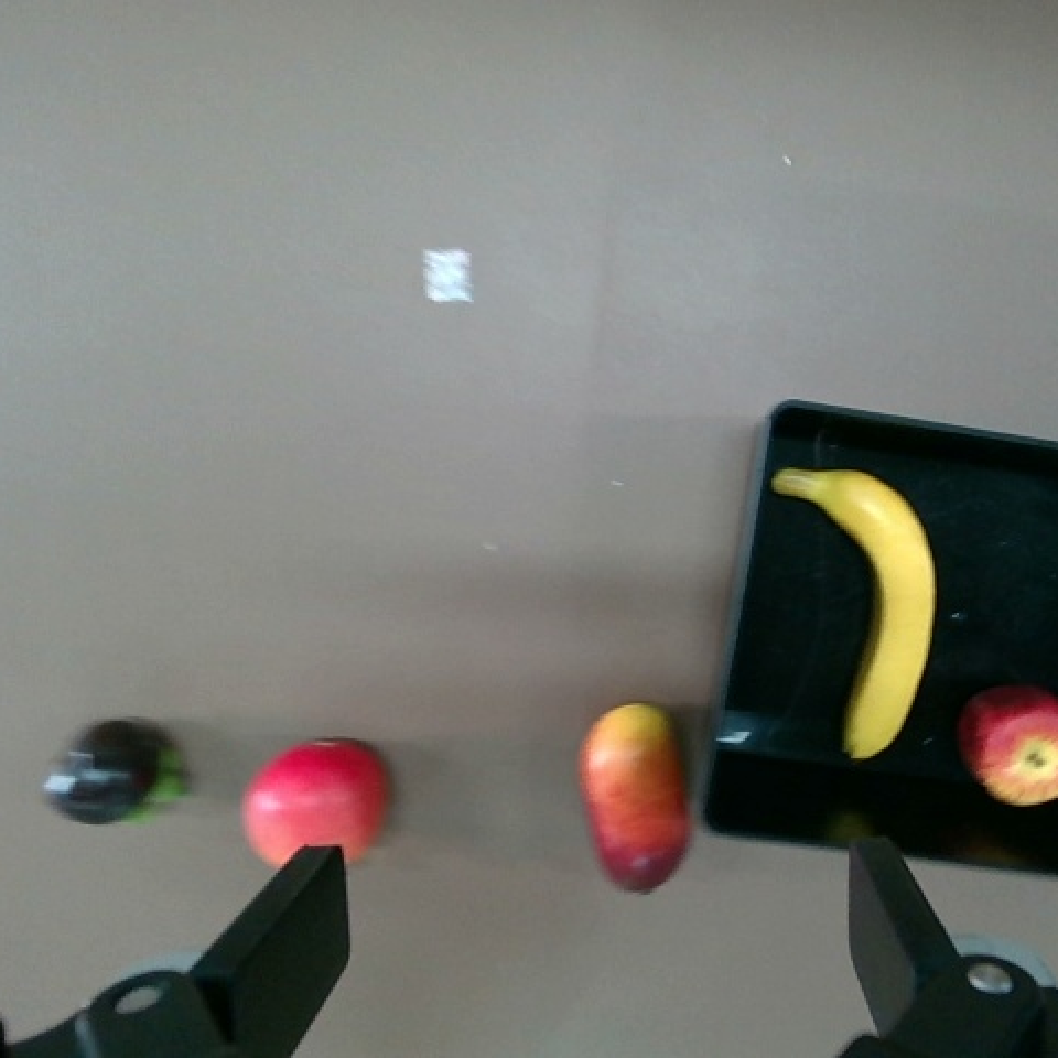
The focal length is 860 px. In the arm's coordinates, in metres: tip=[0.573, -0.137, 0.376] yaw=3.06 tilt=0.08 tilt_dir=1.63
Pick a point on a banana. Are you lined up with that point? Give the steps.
Banana: at (858, 501)
Spot straight below the gripper: (634, 535)
Error right in the picture ≈ 0.132 m
Error up in the picture ≈ 0.025 m
Picture right, in the arm's axes = (cos(yaw), sin(yaw)) = (cos(3.06), sin(3.06)) = (-0.997, 0.082)
Picture up, in the arm's axes = (-sin(yaw), cos(yaw)) = (-0.082, -0.997)
Move = error right × picture right + error up × picture up = 0.132 × (-0.997, 0.082) + 0.025 × (-0.082, -0.997) = (-0.134, -0.014) m
Target = tip + move = (0.573, -0.137) + (-0.134, -0.014) = (0.439, -0.151) m
Length of the move = √((-0.134)² + (-0.014)²) = 0.135 m
Lined up (within 0.02 m)? 0.135 ≥ 0.02, so no
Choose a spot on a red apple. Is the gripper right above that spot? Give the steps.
Red apple: at (1019, 737)
Spot straight below the gripper: (634, 535)
Error right in the picture ≈ 0.227 m
Error up in the picture ≈ -0.116 m
Picture right, in the arm's axes = (cos(yaw), sin(yaw)) = (cos(3.06), sin(3.06)) = (-0.997, 0.082)
Picture up, in the arm's axes = (-sin(yaw), cos(yaw)) = (-0.082, -0.997)
Move = error right × picture right + error up × picture up = 0.227 × (-0.997, 0.082) + (-0.116) × (-0.082, -0.997) = (-0.217, 0.134) m
Target = tip + move = (0.573, -0.137) + (-0.217, 0.134) = (0.356, -0.003) m
Length of the move = √((-0.217)² + 0.134²) = 0.255 m
Lined up (within 0.02 m)? 0.255 ≥ 0.02, so no
